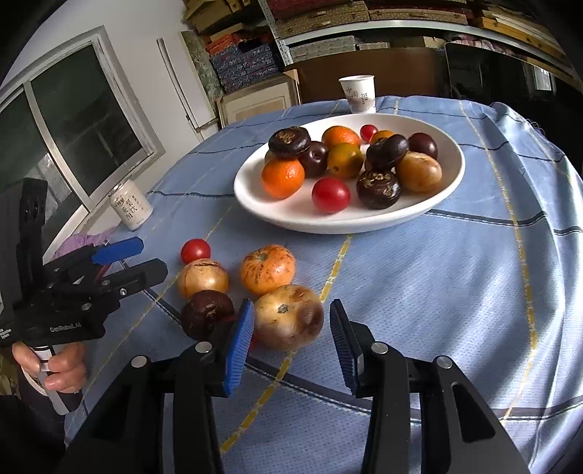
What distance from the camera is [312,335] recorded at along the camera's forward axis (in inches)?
4.82

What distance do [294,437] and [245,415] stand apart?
0.034 m

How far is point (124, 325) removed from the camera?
0.630 ft

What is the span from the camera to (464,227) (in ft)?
0.491

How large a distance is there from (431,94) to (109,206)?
72.40 inches

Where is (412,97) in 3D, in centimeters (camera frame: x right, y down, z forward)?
(28.2, -35.8, 38.5)

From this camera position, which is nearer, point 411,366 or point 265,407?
point 411,366

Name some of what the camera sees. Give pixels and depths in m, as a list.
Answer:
- white plate (456, 175): 0.143 m
- tomato (196, 251): 0.200 m
- paper cup (359, 94): 0.350 m
- orange fruit (267, 270): 0.149 m
- yellow-brown fruit (288, 321): 0.119 m
- drink can (131, 208): 0.324 m

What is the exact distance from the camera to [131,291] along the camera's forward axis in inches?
4.70

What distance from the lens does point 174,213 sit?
1.077 ft

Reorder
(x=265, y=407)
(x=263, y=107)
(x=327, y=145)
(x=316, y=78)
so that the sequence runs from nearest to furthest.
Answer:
1. (x=265, y=407)
2. (x=327, y=145)
3. (x=316, y=78)
4. (x=263, y=107)

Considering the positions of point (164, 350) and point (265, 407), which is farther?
point (164, 350)

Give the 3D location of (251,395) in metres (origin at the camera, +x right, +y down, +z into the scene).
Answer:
(-0.027, 0.093, 0.119)

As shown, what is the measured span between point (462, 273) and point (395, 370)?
0.112 m

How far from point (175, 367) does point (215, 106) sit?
1.803m

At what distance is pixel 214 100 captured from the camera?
1349 millimetres

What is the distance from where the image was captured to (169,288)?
21.1cm

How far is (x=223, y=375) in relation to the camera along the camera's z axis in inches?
2.51
